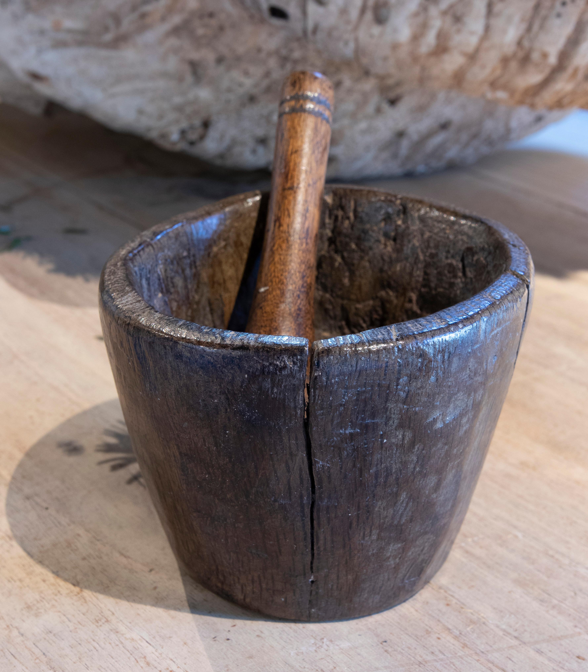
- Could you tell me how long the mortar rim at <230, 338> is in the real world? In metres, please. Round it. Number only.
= 0.14
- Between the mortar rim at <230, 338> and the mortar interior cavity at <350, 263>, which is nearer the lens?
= mortar rim
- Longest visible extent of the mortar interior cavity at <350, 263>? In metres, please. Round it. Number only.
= 0.16
